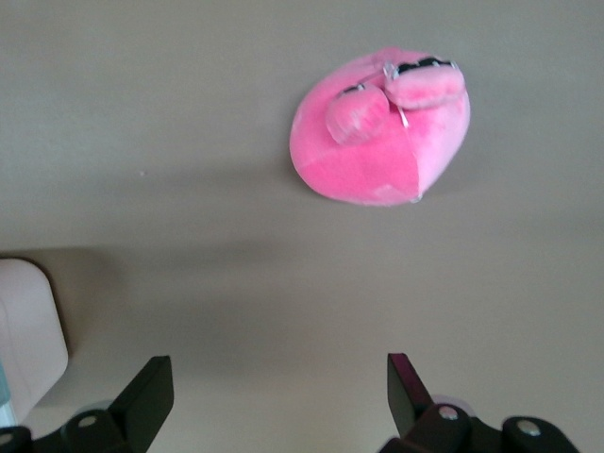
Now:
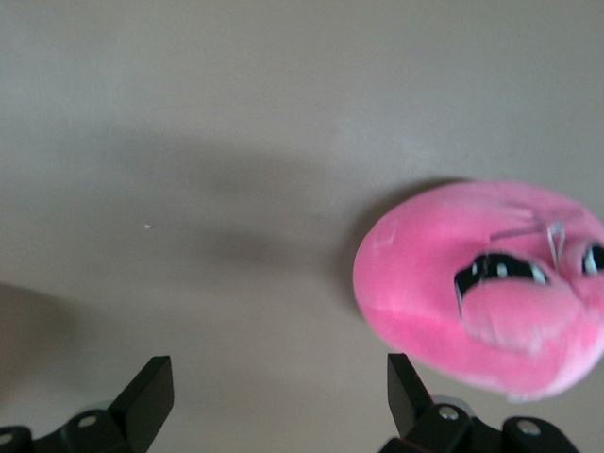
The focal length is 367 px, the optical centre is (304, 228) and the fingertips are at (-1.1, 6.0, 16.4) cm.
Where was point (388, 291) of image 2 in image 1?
[305, 149]
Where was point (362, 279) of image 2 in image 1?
[292, 152]
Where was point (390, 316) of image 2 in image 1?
[312, 166]
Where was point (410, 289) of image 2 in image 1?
[314, 140]
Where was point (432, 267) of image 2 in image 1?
[321, 118]
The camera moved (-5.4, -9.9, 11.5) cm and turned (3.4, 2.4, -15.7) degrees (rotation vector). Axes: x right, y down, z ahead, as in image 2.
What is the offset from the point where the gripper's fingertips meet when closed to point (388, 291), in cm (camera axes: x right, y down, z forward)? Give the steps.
Same point in image 1: (305, 149)
Lens distortion: small
Corrected for the turn = (305, 149) rotated by (-3.4, -2.4, 15.7) degrees = (308, 172)
Shift in y = 172 − 291 = -119 px
Pixels from centre = 172 − 228 = -56 px
Depth = (focal length × move down − pixels from centre × move ahead) ÷ shift = (367 × (-9.9) − (-56) × 11.5) ÷ (-119) = (-3633.3 − (-644)) ÷ (-119) = -2989.3 ÷ (-119) = 25.1 cm
Right of the camera = (x − centre x) × depth ÷ focal length = (388 − 304) × 25.1 ÷ 367 = 5.7 cm
Down from the camera = (y − centre y) × depth ÷ focal length = (291 − 228) × 25.1 ÷ 367 = 4.3 cm
From the fingertips = (right, down, depth) − fingertips = (5.7, 4.3, 25.1) − (-1.1, 6.0, 16.4) = (6.8, -1.7, 8.7) cm
Between the fingers? no
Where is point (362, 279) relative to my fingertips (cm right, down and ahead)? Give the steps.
Same point in image 1: (292, 152)
Lens distortion: small
Corrected for the turn = (292, 152) rotated by (-3.4, -2.4, 15.7) degrees = (295, 172)
Shift in y = 172 − 279 = -107 px
Pixels from centre = 172 − 228 = -56 px
Depth = (focal length × move down − pixels from centre × move ahead) ÷ shift = (367 × (-9.9) − (-56) × 11.5) ÷ (-107) = (-3633.3 − (-644)) ÷ (-107) = -2989.3 ÷ (-107) = 27.9 cm
Right of the camera ≈ 4.5 cm
Down from the camera ≈ 4.0 cm
From the fingertips = (right, down, depth) − fingertips = (4.5, 4.0, 27.9) − (-1.1, 6.0, 16.4) = (5.6, -2.0, 11.5) cm
Between the fingers? no
